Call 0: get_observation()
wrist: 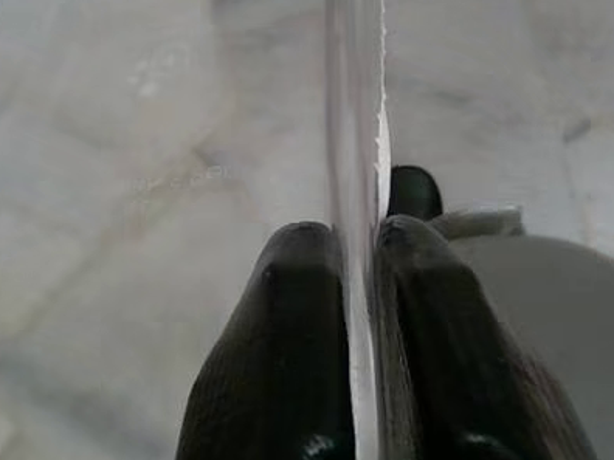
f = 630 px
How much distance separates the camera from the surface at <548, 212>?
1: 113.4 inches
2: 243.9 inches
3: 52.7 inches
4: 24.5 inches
4
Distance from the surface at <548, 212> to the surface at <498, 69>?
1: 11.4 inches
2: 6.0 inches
2
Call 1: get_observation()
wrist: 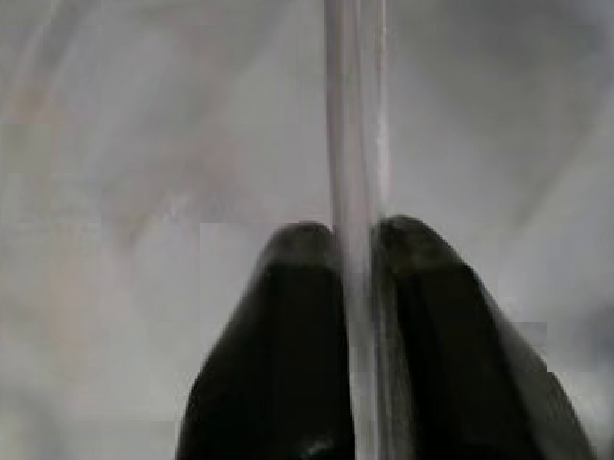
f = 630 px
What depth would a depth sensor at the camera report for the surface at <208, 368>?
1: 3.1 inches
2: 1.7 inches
1
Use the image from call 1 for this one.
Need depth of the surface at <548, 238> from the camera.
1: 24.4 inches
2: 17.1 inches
1
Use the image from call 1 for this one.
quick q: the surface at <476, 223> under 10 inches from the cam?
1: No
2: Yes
1
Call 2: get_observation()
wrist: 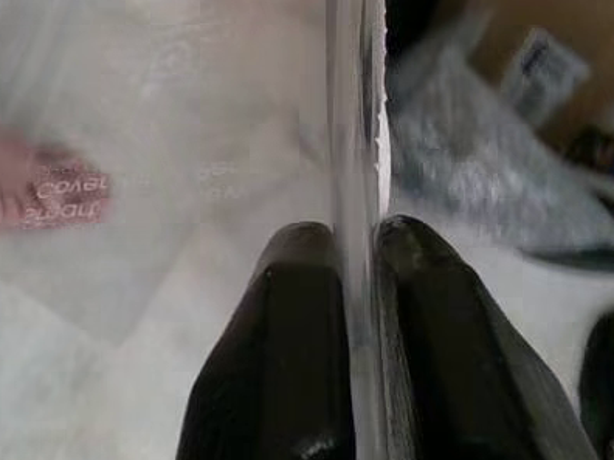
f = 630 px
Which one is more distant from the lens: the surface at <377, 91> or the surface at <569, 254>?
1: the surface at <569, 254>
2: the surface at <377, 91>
1
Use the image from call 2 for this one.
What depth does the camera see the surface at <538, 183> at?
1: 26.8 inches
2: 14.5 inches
2
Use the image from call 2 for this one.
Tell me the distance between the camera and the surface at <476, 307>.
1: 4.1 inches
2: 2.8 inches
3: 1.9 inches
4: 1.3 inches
2
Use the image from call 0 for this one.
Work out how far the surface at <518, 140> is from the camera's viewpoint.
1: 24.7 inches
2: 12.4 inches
1
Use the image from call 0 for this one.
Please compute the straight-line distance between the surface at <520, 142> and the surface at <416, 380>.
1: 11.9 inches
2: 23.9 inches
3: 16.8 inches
2
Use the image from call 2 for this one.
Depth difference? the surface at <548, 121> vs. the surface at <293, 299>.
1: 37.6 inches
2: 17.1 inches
2
